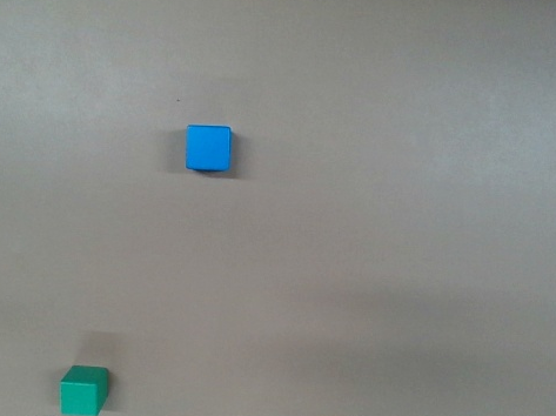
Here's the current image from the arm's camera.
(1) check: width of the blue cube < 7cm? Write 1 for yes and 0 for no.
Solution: 1
